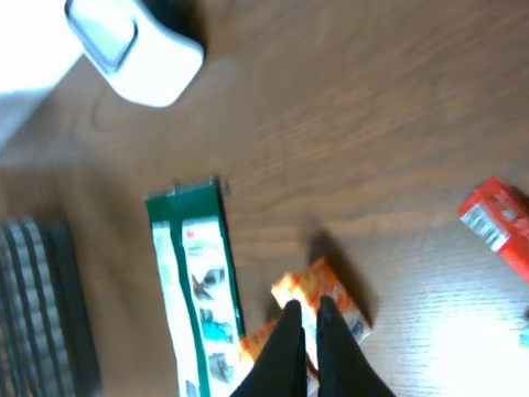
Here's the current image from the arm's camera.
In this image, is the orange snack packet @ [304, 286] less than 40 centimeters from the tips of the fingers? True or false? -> true
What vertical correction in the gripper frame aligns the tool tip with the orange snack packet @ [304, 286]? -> down by 10.8 centimeters
